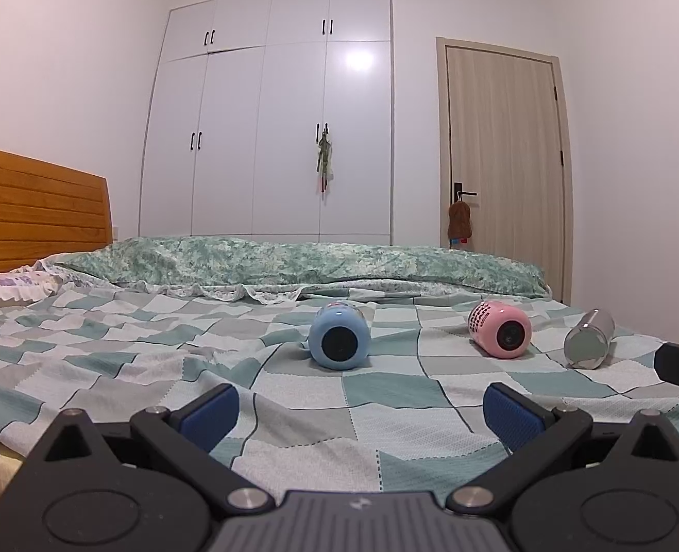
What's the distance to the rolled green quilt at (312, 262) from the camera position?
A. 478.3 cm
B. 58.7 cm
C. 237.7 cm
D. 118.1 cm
D
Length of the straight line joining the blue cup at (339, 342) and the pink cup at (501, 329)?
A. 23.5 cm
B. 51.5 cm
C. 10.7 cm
A
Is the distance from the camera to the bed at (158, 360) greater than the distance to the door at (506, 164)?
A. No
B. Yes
A
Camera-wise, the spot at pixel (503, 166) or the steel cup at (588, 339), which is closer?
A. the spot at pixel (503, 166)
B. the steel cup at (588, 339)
B
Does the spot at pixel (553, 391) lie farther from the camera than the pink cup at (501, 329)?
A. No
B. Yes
A
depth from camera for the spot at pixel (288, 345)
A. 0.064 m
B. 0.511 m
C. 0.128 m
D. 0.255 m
B
